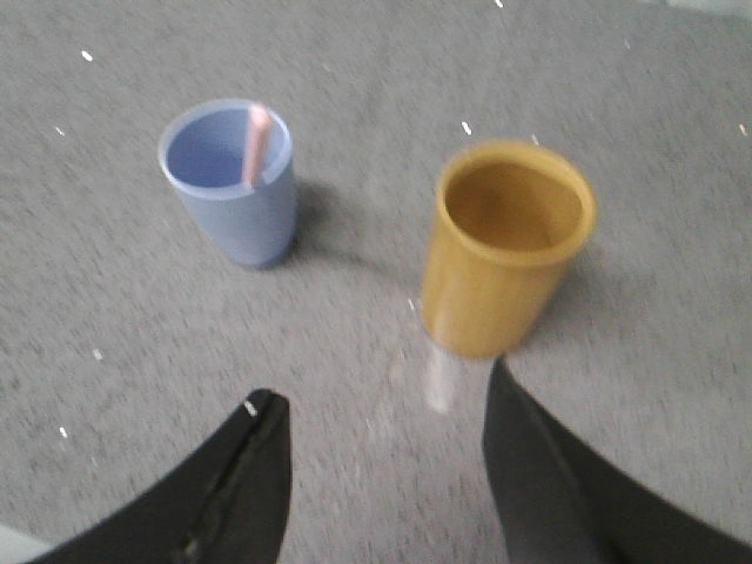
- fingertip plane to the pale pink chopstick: 237 mm.
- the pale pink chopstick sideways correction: Left by 68 mm.
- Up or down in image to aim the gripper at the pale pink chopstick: Up.
